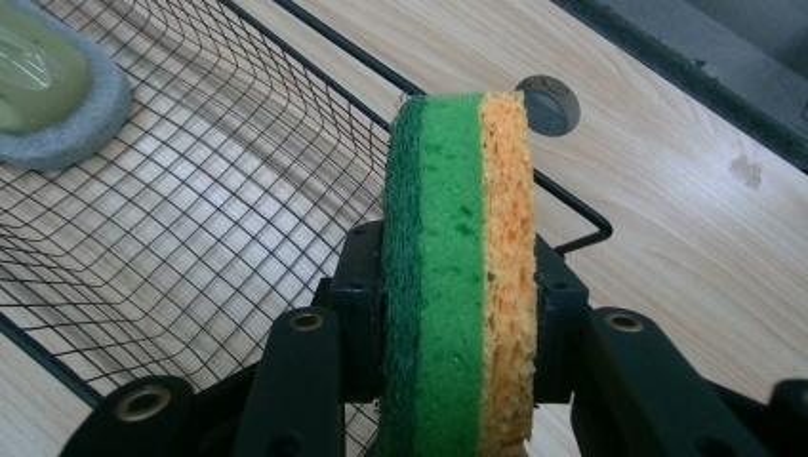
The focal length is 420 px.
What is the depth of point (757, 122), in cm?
114.5
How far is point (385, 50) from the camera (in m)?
0.28
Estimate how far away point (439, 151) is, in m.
0.07
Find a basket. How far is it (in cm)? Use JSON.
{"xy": [170, 242], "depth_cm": 22.3}
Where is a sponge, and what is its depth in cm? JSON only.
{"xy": [69, 138], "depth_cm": 21.3}
